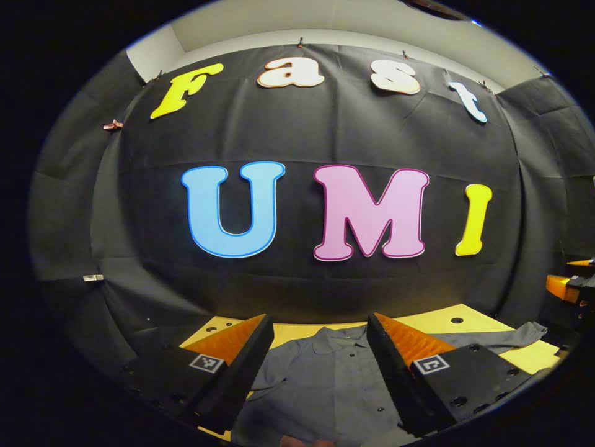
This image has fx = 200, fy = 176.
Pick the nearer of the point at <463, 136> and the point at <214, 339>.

the point at <214, 339>

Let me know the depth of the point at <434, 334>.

45.3 cm

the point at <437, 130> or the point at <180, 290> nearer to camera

the point at <437, 130>

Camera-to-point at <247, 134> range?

55.5 cm

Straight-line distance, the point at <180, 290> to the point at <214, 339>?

69.5 cm

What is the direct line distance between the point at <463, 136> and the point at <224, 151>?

86.4 cm

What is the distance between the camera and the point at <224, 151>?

55.8 cm

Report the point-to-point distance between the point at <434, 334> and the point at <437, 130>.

81.7 cm

